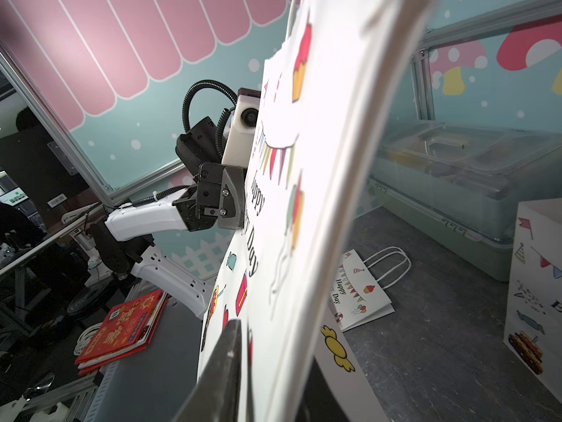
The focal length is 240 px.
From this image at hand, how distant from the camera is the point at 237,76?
65.4 cm

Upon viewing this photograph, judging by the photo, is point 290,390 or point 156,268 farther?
point 156,268

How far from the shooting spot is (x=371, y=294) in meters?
0.582

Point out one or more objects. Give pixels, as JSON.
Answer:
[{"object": "bag", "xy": [323, 183]}]

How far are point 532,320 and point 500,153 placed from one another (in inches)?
11.02

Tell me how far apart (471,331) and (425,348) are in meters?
0.085

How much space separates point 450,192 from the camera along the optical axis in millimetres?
517

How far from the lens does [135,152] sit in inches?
26.67

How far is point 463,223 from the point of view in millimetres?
515

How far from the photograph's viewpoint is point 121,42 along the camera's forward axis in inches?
22.41

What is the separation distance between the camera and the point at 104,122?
2.072 feet

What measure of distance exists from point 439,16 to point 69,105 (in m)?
1.004

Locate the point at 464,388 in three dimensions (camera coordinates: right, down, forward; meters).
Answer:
(0.289, 0.262, 0.409)

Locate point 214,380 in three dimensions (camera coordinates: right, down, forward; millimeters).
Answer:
(-19, 43, 65)

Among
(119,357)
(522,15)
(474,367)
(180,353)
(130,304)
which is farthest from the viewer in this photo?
(130,304)

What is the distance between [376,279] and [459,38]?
22.95 inches

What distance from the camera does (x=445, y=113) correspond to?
0.732 meters
